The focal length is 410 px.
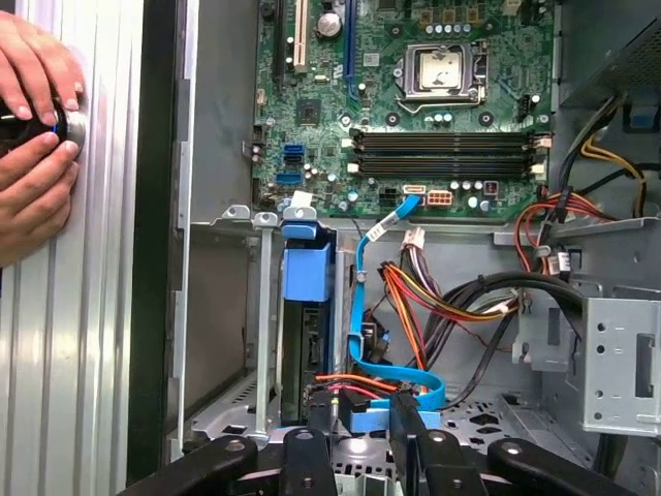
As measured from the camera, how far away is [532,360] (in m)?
0.285

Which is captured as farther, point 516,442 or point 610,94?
point 610,94

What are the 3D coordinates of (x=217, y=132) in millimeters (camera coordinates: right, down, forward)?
(-83, -88, 299)

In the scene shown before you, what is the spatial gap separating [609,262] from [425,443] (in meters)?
0.188

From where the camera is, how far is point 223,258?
315 millimetres

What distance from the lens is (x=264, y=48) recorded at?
0.362 m

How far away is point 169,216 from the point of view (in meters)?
0.206

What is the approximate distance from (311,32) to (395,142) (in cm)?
12.4

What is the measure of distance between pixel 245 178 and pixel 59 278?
229mm

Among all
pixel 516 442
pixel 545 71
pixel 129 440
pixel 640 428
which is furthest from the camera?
pixel 545 71

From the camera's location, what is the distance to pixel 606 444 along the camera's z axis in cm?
19.9

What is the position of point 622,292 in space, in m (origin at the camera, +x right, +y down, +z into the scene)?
(0.156, 0.021, 0.216)

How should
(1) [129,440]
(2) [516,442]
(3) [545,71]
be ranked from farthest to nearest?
(3) [545,71] → (1) [129,440] → (2) [516,442]

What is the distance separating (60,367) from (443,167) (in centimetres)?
41.7

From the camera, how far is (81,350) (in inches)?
15.96

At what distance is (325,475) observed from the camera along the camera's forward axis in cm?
9.0

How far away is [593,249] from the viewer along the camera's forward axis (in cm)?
25.1

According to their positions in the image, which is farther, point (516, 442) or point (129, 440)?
point (129, 440)

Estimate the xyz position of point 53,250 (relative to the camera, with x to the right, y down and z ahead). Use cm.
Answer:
(-28.3, -0.2, 41.3)

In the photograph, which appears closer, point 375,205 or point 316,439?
point 316,439

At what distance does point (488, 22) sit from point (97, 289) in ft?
1.416

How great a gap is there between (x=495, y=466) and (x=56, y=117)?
44.7 cm

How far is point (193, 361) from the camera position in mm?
261
